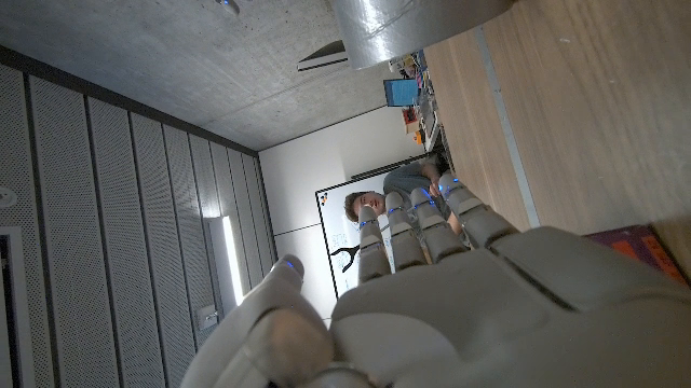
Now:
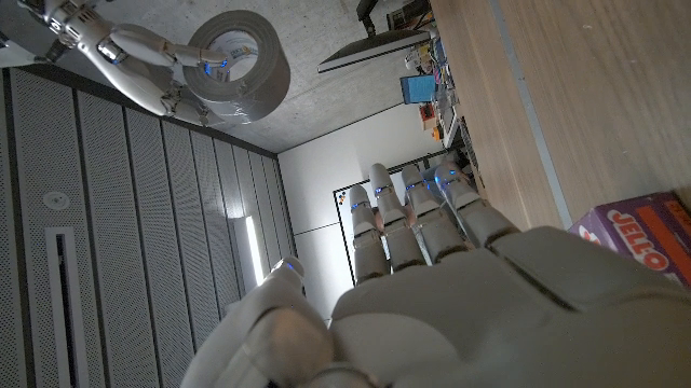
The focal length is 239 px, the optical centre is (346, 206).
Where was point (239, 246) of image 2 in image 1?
[214, 247]
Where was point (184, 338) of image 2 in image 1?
[150, 347]
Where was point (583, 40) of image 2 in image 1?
[560, 55]
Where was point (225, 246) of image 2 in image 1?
[199, 247]
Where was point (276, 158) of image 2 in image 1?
[257, 157]
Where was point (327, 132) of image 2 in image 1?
[310, 131]
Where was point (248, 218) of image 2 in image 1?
[225, 218]
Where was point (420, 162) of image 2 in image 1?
[403, 164]
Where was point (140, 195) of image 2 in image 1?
[104, 192]
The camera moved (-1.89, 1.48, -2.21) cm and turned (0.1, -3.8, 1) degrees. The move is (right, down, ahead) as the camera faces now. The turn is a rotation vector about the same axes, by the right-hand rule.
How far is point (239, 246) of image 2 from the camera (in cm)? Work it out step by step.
Same point in image 1: (214, 247)
Lens distortion: small
With the camera's turn undone = (214, 247) rotated by (-0.1, 3.8, -1) degrees = (235, 248)
Disparity in x = 235 − 239 = -4 px, too small to triangulate
Estimated depth ≈ 187.2 cm
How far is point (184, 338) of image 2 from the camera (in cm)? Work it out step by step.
Same point in image 1: (150, 347)
Lens distortion: small, but non-square pixels can throw off triangulation
Estimated depth ≈ 135.1 cm
